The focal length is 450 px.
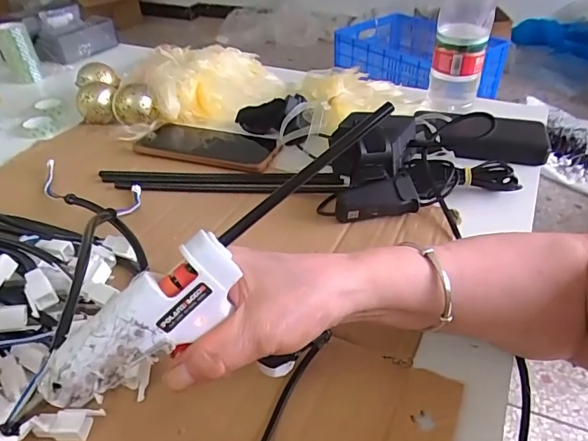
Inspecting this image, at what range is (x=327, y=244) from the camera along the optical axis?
0.431 meters

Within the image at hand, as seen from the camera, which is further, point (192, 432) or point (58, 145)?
point (58, 145)

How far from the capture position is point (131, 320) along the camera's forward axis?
21.1 centimetres

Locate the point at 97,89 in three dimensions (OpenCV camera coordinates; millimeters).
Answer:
(-266, -178, 624)

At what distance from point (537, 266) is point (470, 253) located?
4.6 centimetres

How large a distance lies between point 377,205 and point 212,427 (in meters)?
0.235

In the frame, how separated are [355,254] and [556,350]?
16.1 cm

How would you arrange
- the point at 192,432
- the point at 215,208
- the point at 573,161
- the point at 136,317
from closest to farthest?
the point at 136,317
the point at 192,432
the point at 215,208
the point at 573,161

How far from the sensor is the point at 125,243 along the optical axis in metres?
0.398

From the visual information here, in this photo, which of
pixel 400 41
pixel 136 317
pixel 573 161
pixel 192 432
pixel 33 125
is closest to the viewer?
pixel 136 317

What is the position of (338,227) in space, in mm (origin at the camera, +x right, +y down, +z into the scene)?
(43, 7, 432)

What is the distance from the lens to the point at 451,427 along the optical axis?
27.3 cm

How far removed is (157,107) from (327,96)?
226 millimetres

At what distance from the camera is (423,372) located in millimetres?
309

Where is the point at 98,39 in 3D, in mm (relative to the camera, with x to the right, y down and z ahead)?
(-387, -359, 911)

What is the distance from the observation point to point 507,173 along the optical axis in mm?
457

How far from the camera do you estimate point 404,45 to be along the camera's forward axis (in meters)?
2.554

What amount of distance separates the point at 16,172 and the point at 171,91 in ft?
0.690

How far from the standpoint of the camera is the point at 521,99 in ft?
8.124

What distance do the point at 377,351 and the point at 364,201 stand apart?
14.7cm

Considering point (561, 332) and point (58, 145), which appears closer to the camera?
point (561, 332)

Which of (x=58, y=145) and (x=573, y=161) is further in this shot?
(x=573, y=161)

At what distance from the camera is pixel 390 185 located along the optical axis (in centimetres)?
42.8
